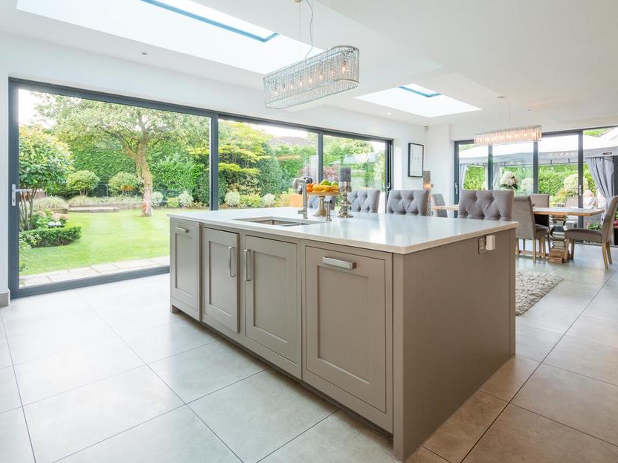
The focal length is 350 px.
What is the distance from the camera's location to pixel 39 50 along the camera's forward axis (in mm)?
3497

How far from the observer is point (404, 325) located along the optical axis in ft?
4.37

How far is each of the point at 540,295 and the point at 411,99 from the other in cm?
433

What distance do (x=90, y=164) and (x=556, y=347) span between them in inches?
183

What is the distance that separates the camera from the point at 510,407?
5.43 ft

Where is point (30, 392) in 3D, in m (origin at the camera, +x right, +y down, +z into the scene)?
(-1.44, 0.83, 1.99)

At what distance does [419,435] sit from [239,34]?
4.19 metres

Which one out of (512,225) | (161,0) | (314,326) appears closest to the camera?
(314,326)

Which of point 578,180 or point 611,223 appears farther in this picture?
point 578,180

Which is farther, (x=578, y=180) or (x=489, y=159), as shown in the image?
(x=489, y=159)

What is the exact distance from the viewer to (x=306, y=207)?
2.73 metres

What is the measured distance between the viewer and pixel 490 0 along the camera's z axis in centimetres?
229

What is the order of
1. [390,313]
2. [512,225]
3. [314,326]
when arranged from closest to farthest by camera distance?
1. [390,313]
2. [314,326]
3. [512,225]

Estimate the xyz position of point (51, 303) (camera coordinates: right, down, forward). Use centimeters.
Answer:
(-239, 67, 354)

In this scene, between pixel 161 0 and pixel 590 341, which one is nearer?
pixel 590 341

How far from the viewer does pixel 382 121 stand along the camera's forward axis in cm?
700

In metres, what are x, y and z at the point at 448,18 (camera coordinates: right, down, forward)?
(1.06, -1.61, 2.57)

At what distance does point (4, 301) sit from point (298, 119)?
13.5ft

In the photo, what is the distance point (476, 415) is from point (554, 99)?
5140mm

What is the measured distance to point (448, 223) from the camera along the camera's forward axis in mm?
2123

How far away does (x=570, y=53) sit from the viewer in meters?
3.13

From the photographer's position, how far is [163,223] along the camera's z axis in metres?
4.60

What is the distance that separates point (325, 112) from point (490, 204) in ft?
10.5
